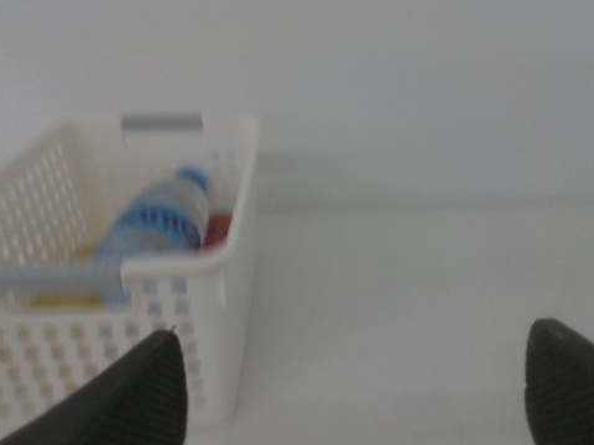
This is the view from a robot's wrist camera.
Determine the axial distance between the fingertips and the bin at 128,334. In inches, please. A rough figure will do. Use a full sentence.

Depth-wise, along the approach, the bin at 128,334 lies in front of the fingers by 7 inches.

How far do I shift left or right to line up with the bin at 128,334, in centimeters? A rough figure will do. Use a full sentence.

The left/right displacement of the bin at 128,334 relative to the tool tip is 12 centimeters to the left.

